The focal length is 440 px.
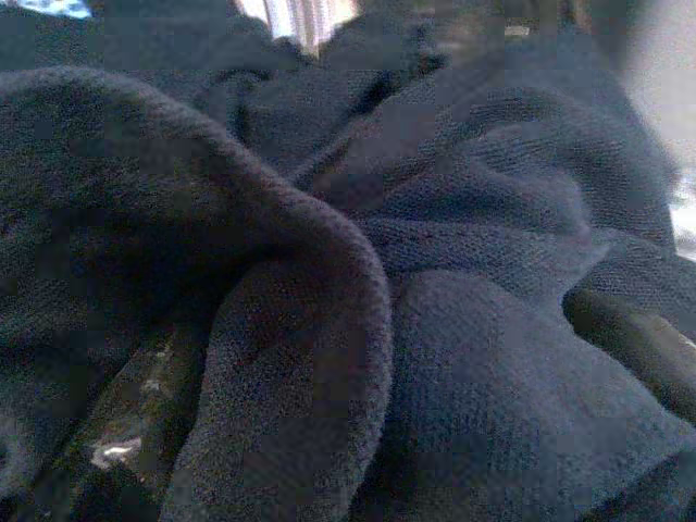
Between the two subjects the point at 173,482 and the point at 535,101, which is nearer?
the point at 173,482

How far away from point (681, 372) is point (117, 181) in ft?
0.292

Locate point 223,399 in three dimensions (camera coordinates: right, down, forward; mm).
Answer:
(-18, 20, 63)

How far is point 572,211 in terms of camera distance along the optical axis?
0.080 metres

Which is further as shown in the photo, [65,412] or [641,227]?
[641,227]

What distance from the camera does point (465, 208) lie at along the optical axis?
0.244ft

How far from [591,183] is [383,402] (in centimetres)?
6.8

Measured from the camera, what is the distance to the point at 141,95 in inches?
2.20

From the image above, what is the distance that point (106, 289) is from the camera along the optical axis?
76 millimetres

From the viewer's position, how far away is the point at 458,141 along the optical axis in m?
0.083

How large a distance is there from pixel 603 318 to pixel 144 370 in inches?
3.07

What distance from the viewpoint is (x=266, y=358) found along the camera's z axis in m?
0.065

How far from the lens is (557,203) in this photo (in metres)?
0.078

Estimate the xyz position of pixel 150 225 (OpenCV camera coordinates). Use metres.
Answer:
(-0.032, -0.006, 0.071)

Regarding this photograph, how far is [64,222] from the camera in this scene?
2.65 inches

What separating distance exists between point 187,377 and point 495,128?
0.069 m

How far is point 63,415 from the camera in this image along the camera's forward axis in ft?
0.233

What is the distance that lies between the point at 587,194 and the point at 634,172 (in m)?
0.012

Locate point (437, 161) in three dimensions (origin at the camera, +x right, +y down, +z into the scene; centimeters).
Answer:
(1.5, -1.7, 7.8)

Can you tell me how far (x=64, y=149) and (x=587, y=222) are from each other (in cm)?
9.1
